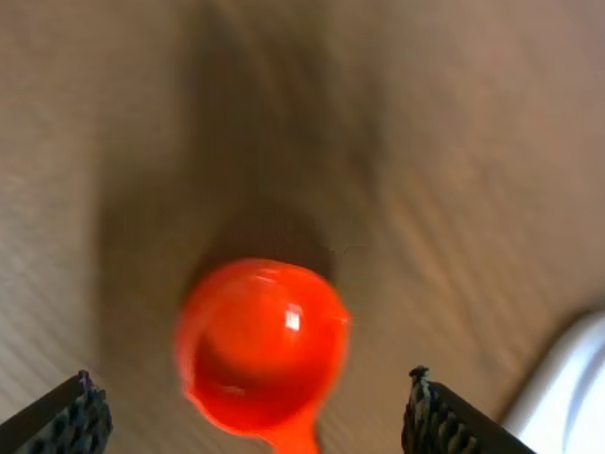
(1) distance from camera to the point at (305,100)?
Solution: About 22 centimeters.
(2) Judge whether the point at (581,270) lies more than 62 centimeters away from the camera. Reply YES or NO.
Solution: NO
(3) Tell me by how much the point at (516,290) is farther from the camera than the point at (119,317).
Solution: That's about 10 centimeters.
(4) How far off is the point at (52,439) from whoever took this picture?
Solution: 7 centimeters from the camera.
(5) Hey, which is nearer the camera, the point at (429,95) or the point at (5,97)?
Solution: The point at (5,97).
